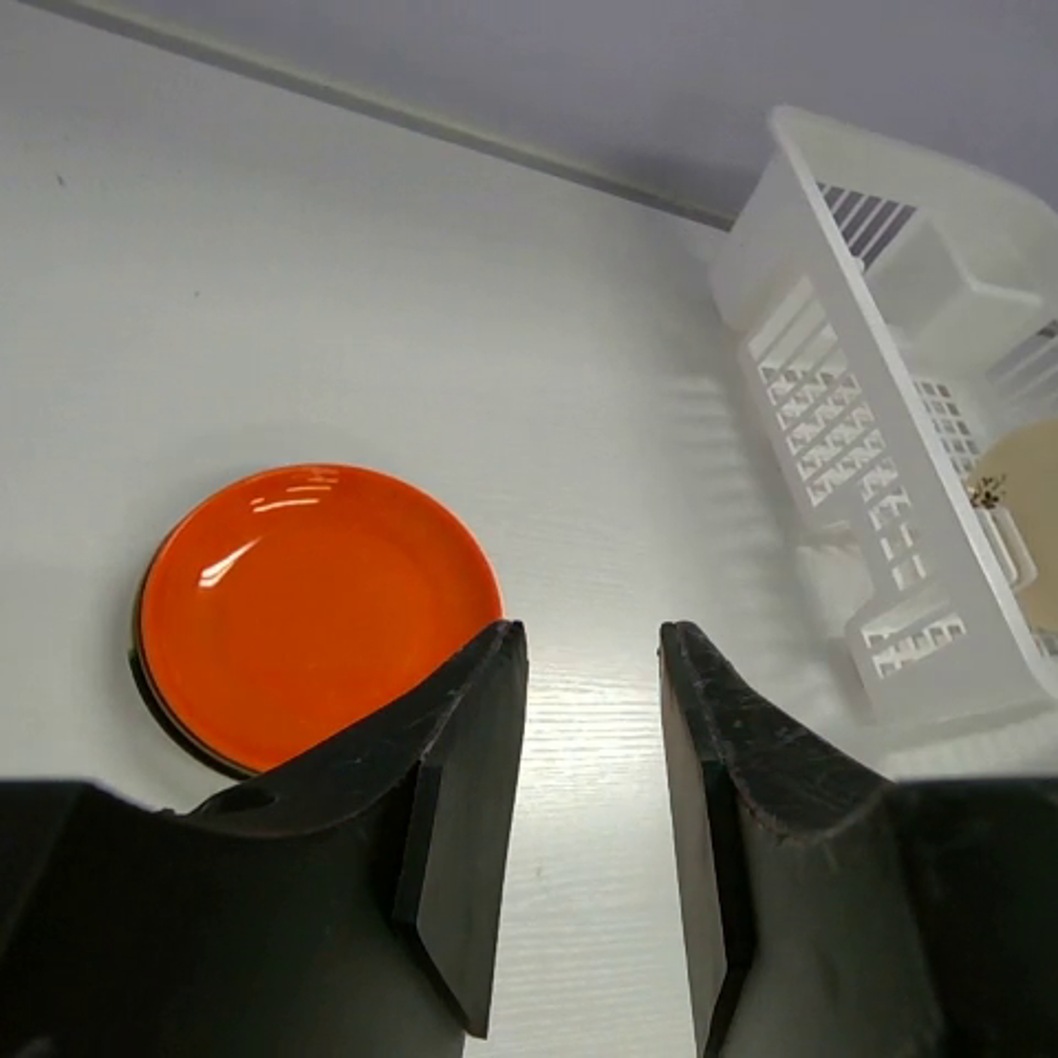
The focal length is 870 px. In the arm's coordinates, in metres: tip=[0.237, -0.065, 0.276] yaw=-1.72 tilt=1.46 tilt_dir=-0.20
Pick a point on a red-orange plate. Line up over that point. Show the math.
Red-orange plate: at (311, 594)
Where the gripper would land: (321, 891)
Error right in the picture ≈ -0.029 m
Error up in the picture ≈ 0.123 m
Picture right, in the arm's axes = (cos(yaw), sin(yaw)) = (cos(-1.72), sin(-1.72)) = (-0.149, -0.989)
Picture up, in the arm's axes = (-sin(yaw), cos(yaw)) = (0.989, -0.149)
Move = error right × picture right + error up × picture up = -0.029 × (-0.149, -0.989) + 0.123 × (0.989, -0.149) = (0.126, 0.010) m
Goal = tip + move = (0.237, -0.065) + (0.126, 0.010) = (0.363, -0.055) m
Length of the move = √(0.126² + 0.010²) = 0.126 m
Lined up before the move (within 0.02 m)? 0.126 ≥ 0.02, so no
